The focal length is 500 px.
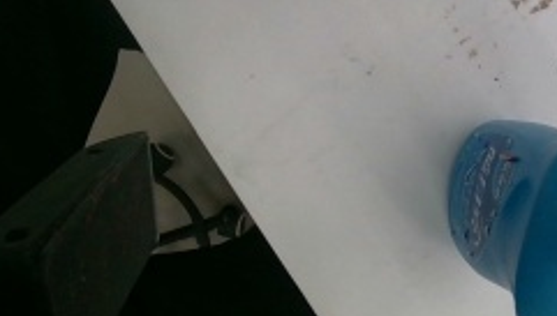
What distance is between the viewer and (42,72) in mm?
482

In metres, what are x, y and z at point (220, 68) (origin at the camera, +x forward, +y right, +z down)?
(0.348, -0.039, -0.063)

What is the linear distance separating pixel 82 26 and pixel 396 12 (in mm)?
314

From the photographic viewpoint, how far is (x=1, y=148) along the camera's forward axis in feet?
1.538

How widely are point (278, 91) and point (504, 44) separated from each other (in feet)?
0.503

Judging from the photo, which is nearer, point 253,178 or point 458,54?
point 458,54

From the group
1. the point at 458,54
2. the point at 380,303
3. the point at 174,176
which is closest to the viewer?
the point at 458,54

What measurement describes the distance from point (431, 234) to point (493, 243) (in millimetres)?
119

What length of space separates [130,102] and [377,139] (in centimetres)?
83.9

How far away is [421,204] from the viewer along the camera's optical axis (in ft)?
1.091

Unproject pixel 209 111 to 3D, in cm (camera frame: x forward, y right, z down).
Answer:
(35.2, -4.7, -3.2)

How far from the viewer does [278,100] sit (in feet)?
1.126

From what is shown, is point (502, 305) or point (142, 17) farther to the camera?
point (142, 17)

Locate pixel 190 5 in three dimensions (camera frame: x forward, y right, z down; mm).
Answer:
(348, -61, -106)

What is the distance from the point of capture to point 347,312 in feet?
1.135

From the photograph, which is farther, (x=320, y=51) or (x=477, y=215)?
(x=320, y=51)

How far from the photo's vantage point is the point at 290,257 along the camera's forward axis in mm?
350

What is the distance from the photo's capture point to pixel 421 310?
338mm

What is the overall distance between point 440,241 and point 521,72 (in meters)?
0.124

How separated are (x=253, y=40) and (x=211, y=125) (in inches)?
2.59

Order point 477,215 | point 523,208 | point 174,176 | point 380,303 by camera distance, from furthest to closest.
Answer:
point 174,176 > point 380,303 > point 477,215 > point 523,208

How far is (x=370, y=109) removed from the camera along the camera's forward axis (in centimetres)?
33.3

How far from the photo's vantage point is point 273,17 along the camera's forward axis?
339 millimetres
